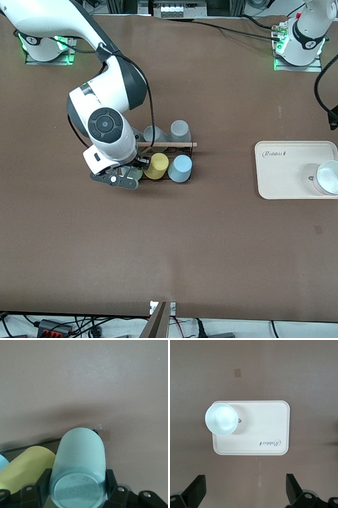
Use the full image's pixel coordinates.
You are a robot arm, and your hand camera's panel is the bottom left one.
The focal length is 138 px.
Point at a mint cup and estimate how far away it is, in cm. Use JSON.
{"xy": [79, 453], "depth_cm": 14.6}
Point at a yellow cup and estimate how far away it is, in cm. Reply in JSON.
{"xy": [20, 468], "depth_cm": 16.5}
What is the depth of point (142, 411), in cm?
28.1
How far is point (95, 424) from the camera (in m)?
0.283
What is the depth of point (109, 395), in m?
0.271
